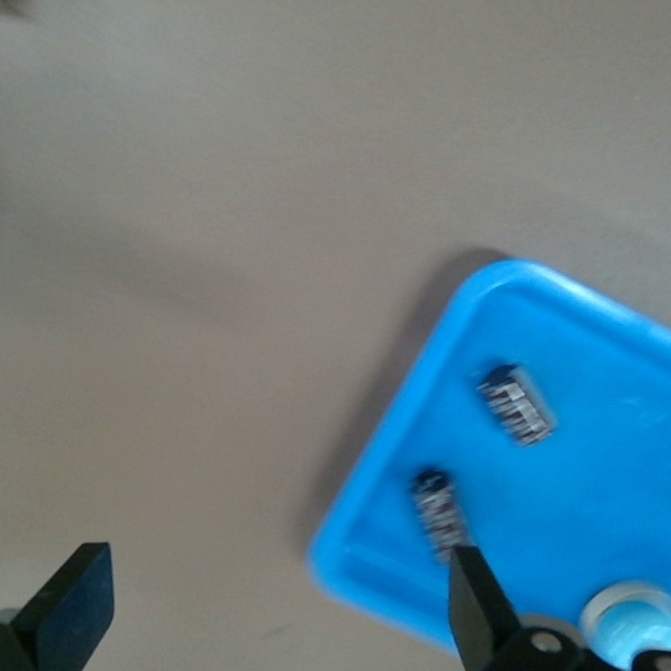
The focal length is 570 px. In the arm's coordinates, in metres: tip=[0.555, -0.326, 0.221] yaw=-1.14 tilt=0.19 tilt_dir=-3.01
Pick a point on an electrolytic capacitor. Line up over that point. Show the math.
Electrolytic capacitor: pixel (507, 389)
Where the gripper would land: (320, 361)
Gap right in the image ~ 0.117 m
Gap up in the image ~ -0.010 m
Image right, in the arm's axes = (cos(yaw), sin(yaw)) = (cos(-1.14), sin(-1.14)) = (0.418, -0.909)
Image up, in the arm's axes = (-sin(yaw), cos(yaw)) = (0.909, 0.418)
Move = gap right * image right + gap up * image up = 0.117 * (0.418, -0.909) + (-0.010) * (0.909, 0.418) = (0.040, -0.111) m
Target = tip + move = (0.555, -0.326) + (0.040, -0.111) = (0.595, -0.437) m
Length of the move = sqrt(0.040**2 + (-0.111)**2) = 0.118 m
Lined up to begin with (within 0.02 m)? 0.118 >= 0.02, so no
